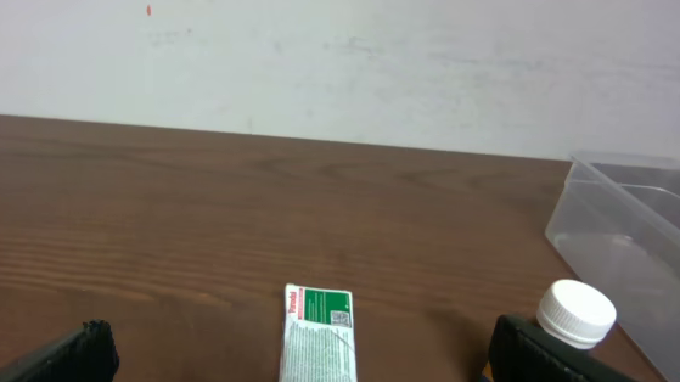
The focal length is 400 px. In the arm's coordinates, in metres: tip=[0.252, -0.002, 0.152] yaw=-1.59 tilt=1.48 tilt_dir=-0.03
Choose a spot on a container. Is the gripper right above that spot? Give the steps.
Container: at (613, 226)
Going straight down, the gripper lands: below the picture
Error right in the picture ≈ 0.294 m
Error up in the picture ≈ 0.220 m
Picture right, in the arm's axes = (cos(yaw), sin(yaw)) = (cos(-1.59), sin(-1.59)) = (-0.019, -1.000)
Picture up, in the arm's axes = (-sin(yaw), cos(yaw)) = (1.000, -0.019)
Move = error right · picture right + error up · picture up = 0.294 · (-0.019, -1.000) + 0.220 · (1.000, -0.019) = (0.214, -0.298) m
Goal = tip + move = (0.252, -0.002) + (0.214, -0.298) = (0.466, -0.300) m
Length of the move = √(0.214² + (-0.298)²) = 0.367 m
Lined up (within 0.02 m)? 0.367 ≥ 0.02, so no
